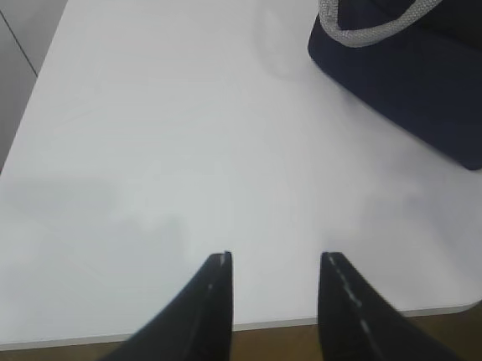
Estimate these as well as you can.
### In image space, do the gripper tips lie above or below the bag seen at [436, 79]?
below

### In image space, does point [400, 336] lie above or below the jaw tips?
below

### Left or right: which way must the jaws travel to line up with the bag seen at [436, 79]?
right

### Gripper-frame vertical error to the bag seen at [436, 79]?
up: 0.9 inches

